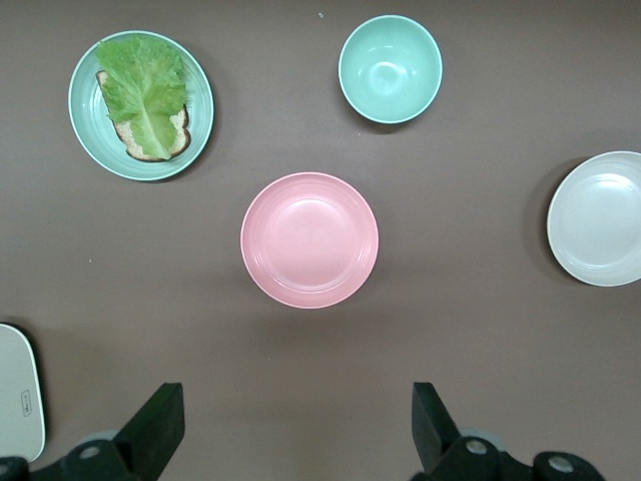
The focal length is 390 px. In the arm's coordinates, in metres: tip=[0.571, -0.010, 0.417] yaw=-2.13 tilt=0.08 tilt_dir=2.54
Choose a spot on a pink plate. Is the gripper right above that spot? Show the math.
Pink plate: pixel (310, 232)
Spot straight below the gripper: (317, 239)
Error right in the image ~ -0.010 m
Error up in the image ~ 0.010 m
Image right, in the arm's axes = (cos(yaw), sin(yaw)) = (cos(-2.13), sin(-2.13)) = (-0.531, -0.848)
Image up, in the arm's axes = (-sin(yaw), cos(yaw)) = (0.848, -0.531)
Move = error right * image right + error up * image up = -0.010 * (-0.531, -0.848) + 0.010 * (0.848, -0.531) = (0.014, 0.003) m
Target = tip + move = (0.571, -0.010) + (0.014, 0.003) = (0.585, -0.007) m
Distance to move = sqrt(0.014**2 + 0.003**2) = 0.014 m
Lined up (within 0.02 m)? 0.014 < 0.02, so yes
